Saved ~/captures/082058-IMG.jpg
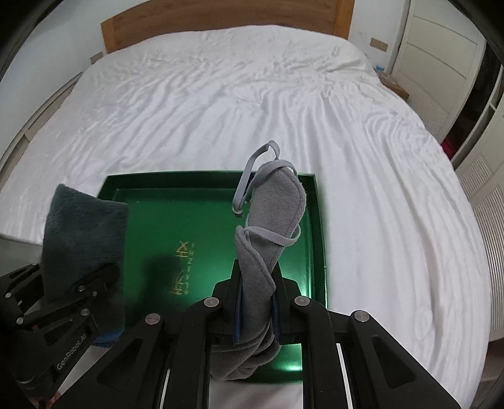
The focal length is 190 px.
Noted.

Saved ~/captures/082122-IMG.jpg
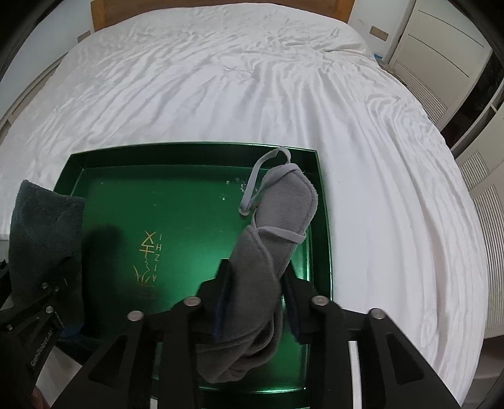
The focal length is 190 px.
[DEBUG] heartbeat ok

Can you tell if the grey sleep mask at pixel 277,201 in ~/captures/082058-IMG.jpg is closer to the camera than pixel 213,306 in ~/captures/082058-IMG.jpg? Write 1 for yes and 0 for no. 0
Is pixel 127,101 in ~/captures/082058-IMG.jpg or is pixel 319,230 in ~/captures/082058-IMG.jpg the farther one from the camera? pixel 127,101 in ~/captures/082058-IMG.jpg
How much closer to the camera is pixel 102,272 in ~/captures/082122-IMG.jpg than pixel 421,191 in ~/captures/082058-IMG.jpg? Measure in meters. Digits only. 0.145
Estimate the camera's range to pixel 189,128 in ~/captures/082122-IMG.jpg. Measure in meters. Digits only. 0.230
